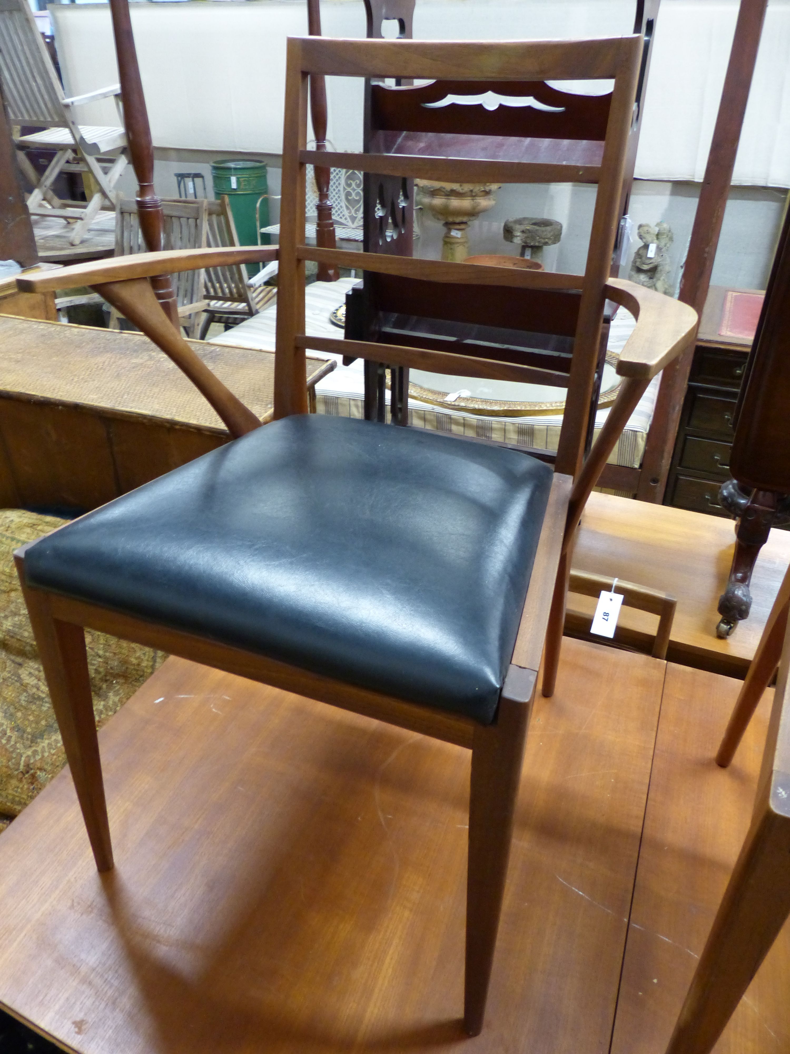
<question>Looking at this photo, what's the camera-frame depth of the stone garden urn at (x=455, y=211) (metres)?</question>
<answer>3.98</answer>
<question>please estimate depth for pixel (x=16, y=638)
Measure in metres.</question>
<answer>1.91</answer>
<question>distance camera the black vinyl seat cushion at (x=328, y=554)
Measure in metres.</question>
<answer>1.00</answer>
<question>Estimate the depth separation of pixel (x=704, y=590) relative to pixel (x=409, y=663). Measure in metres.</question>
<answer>1.06</answer>
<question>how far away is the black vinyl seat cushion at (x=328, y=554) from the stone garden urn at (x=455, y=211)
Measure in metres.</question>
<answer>3.30</answer>
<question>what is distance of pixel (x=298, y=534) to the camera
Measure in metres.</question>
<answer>1.03</answer>
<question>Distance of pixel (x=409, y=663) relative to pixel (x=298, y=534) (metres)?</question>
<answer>0.21</answer>
